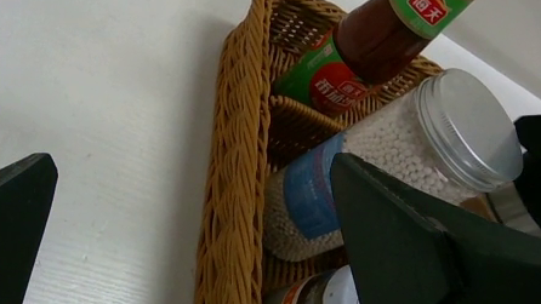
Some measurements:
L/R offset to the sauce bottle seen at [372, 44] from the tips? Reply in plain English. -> To be in line with the sauce bottle seen at [372, 44], the fingertips should slide 0.108 metres to the right.
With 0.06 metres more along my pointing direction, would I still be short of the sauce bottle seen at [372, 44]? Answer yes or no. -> yes
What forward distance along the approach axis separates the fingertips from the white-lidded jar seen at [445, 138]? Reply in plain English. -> Measured along the approach axis, the fingertips are short of the white-lidded jar seen at [445, 138] by 0.037 metres.
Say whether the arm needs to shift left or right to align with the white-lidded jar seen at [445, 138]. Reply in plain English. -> Relative to the end effector, the white-lidded jar seen at [445, 138] falls on the right.
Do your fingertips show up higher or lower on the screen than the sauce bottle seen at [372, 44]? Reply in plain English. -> The fingertips are lower in the shot.
